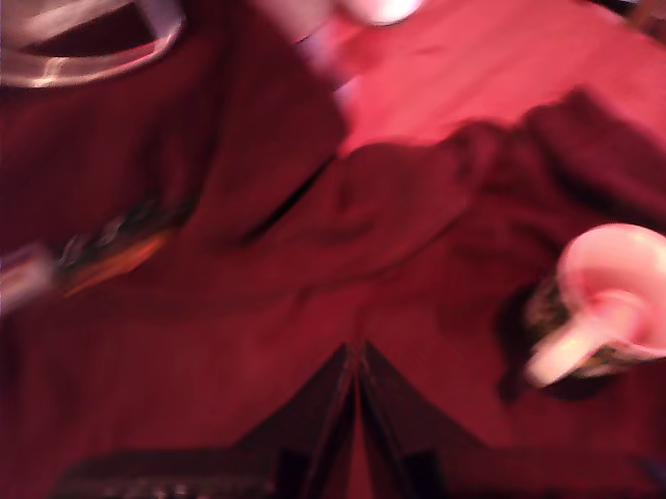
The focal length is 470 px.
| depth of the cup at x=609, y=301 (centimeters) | 32.0 |
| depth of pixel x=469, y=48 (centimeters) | 49.3 |
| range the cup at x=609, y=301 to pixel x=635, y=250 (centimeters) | 4.3 |
